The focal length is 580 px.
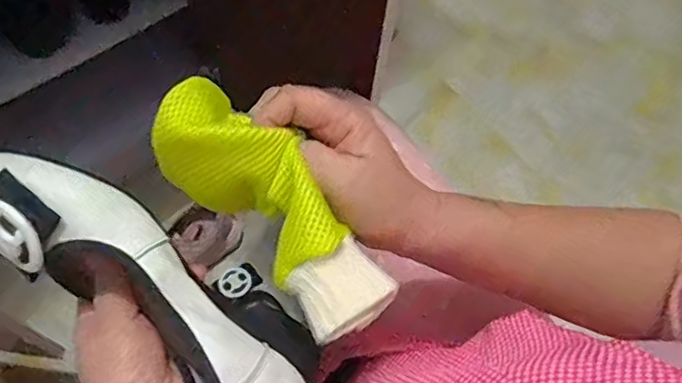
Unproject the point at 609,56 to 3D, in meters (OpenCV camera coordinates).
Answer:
(0.565, -0.284, 1.217)

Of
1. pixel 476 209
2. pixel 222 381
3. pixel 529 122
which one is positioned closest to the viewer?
pixel 222 381

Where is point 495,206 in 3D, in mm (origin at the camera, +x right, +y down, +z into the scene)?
(93, 9, 349)

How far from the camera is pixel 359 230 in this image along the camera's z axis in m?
0.316

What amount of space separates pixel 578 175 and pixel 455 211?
84.0 cm

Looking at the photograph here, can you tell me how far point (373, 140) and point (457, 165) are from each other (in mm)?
798

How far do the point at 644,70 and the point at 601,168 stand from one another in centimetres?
30.5

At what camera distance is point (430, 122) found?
107.7 cm

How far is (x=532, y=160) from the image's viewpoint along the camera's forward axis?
3.553 feet

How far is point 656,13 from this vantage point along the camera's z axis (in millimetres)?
1581

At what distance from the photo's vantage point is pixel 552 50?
1.158 meters

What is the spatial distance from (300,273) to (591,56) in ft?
3.572

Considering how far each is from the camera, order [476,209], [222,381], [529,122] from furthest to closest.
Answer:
[529,122] → [476,209] → [222,381]

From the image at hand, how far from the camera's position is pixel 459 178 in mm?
1094

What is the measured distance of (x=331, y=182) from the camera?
0.308 m

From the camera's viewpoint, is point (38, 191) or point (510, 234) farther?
point (510, 234)

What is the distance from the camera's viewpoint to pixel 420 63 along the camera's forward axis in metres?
1.170

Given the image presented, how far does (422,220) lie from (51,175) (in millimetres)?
202

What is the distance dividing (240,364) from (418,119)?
0.828 meters

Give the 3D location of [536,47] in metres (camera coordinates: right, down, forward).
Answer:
(0.391, -0.287, 1.156)

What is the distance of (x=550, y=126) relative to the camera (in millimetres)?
1080

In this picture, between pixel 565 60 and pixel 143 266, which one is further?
pixel 565 60

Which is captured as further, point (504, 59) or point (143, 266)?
point (504, 59)
